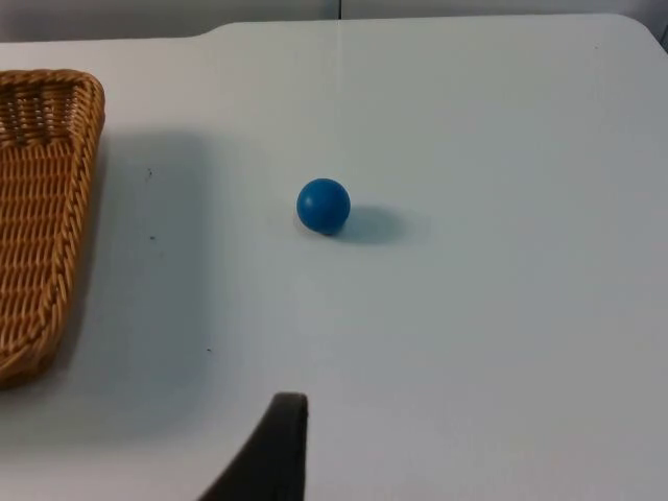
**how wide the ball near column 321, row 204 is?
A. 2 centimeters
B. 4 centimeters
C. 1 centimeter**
B. 4 centimeters

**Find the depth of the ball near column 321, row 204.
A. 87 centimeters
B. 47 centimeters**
B. 47 centimeters

